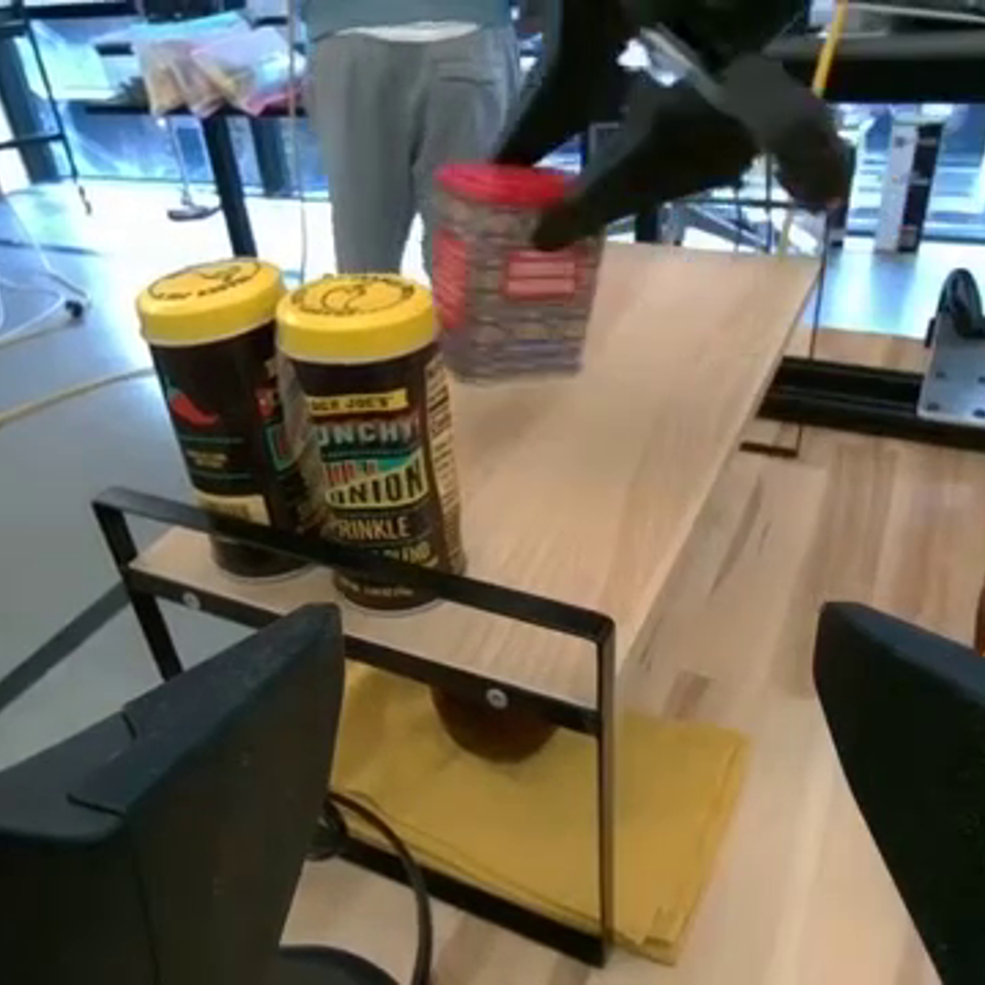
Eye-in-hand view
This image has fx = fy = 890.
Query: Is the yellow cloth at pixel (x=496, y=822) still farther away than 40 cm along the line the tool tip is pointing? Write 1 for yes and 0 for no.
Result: 0
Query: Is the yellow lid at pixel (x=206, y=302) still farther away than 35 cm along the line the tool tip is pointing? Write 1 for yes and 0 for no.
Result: 0
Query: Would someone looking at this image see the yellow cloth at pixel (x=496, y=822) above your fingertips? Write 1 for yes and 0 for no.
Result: 0
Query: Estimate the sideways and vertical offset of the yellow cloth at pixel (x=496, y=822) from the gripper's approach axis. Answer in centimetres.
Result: 0.6 left, 21.8 down
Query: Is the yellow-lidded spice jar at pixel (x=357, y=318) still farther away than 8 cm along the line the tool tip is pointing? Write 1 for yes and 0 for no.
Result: 1
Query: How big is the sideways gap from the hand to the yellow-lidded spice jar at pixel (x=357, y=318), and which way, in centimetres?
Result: 4.8 left
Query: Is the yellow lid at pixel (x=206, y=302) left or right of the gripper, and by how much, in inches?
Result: 3.8 left
